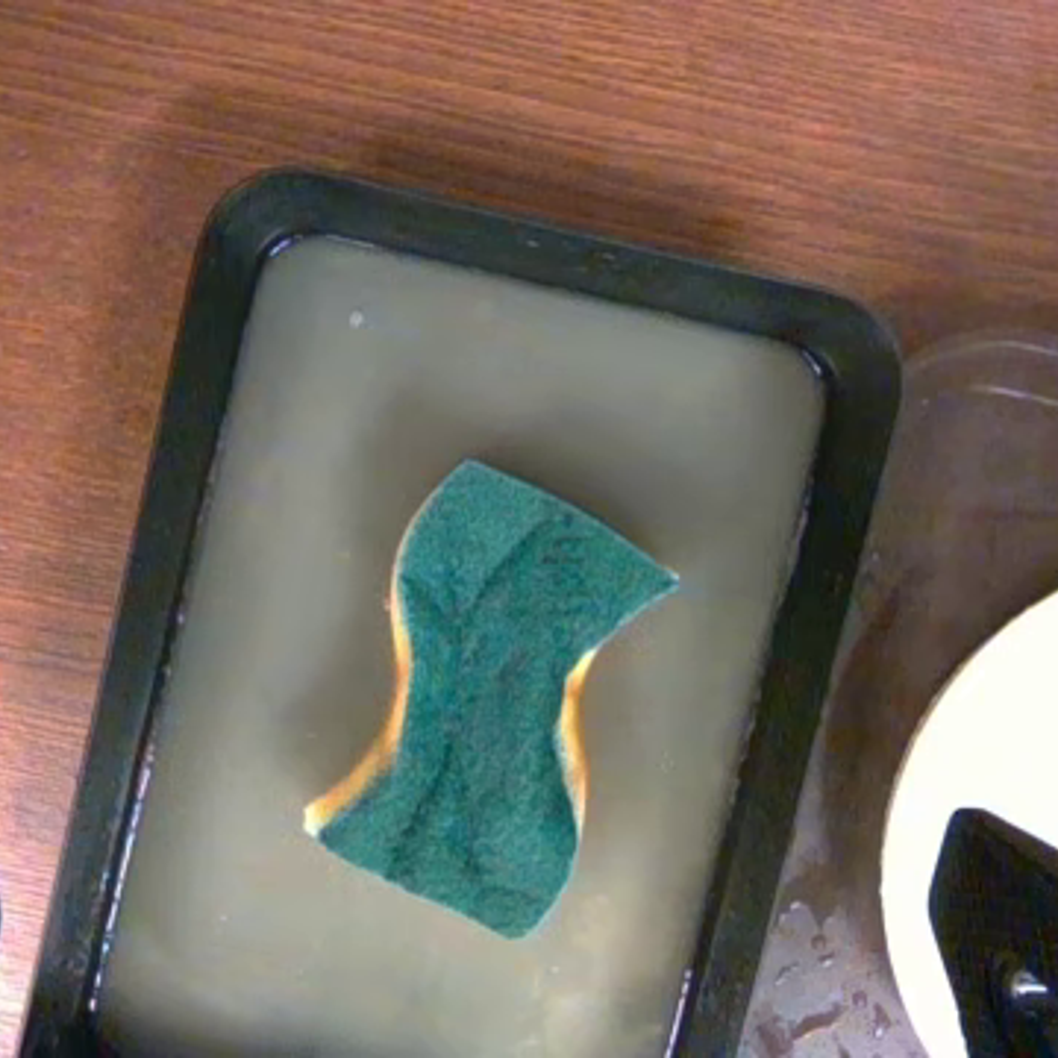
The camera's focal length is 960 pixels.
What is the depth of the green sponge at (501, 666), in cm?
26.2
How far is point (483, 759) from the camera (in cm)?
26.0
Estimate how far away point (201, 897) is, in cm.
28.9
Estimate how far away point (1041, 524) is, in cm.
28.7
